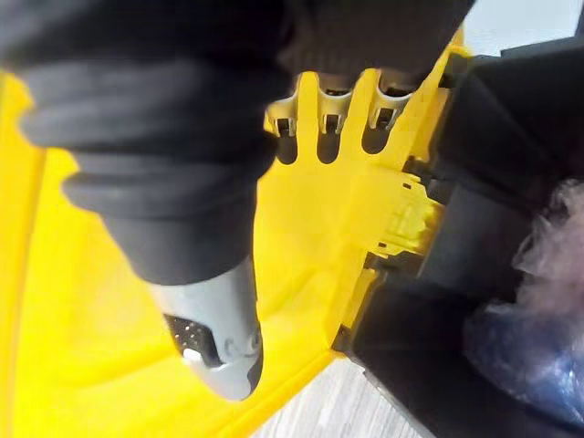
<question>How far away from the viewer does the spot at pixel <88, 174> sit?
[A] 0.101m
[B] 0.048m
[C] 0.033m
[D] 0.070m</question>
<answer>B</answer>
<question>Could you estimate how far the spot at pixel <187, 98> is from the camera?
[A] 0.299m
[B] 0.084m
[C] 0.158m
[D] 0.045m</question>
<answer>D</answer>
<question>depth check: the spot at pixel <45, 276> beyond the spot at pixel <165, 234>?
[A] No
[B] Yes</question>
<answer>B</answer>
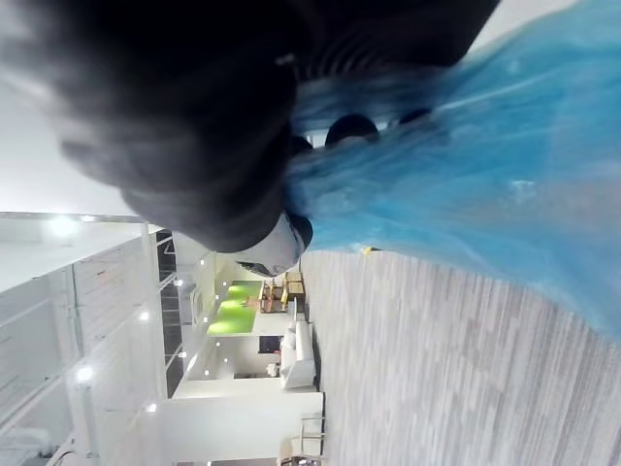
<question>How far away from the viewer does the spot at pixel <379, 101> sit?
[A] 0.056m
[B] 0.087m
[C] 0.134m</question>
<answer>B</answer>
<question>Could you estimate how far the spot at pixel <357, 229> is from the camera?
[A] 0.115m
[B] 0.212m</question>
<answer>A</answer>
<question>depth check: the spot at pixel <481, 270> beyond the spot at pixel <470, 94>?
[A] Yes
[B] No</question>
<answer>A</answer>
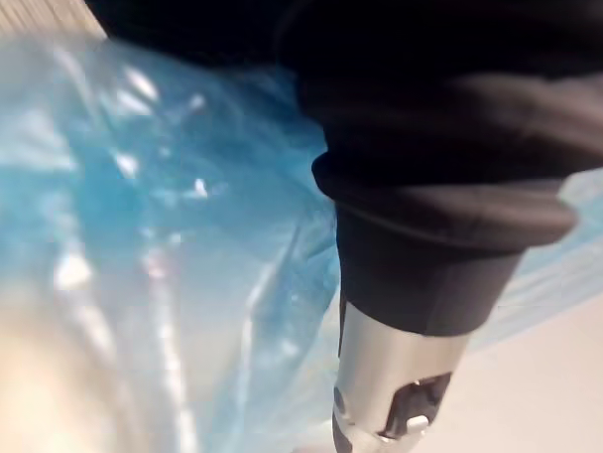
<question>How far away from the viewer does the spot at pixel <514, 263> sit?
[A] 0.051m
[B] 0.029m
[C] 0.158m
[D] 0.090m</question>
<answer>D</answer>
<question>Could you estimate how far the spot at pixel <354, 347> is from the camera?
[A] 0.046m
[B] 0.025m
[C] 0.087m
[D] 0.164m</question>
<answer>C</answer>
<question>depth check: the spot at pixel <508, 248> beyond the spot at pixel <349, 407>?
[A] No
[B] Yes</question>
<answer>A</answer>
